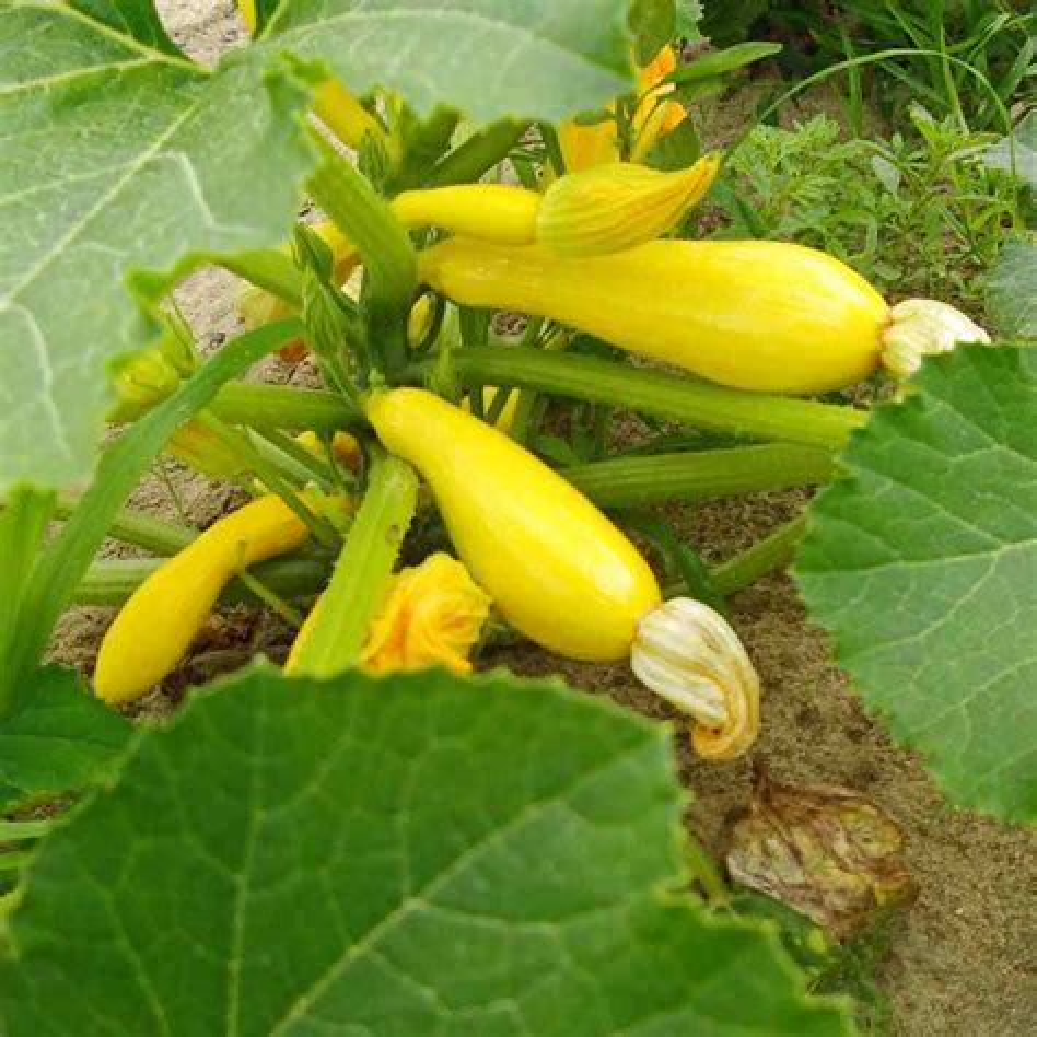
Let's figure out how wide the curved yellow squash seen at <690, 305> is.
Approx. 48 mm.
Let's figure out how wide the withered leaf seen at <821, 854> is.
Approx. 52 mm.
Let's figure out how wide the plant stalk seen at <657, 394> is.
Approx. 18 mm.
The length of the curved yellow squash seen at <690, 305> is what?
Approx. 182 mm.
What's the range from the camera to the curved yellow squash seen at <690, 305>?
Approx. 1152 mm.
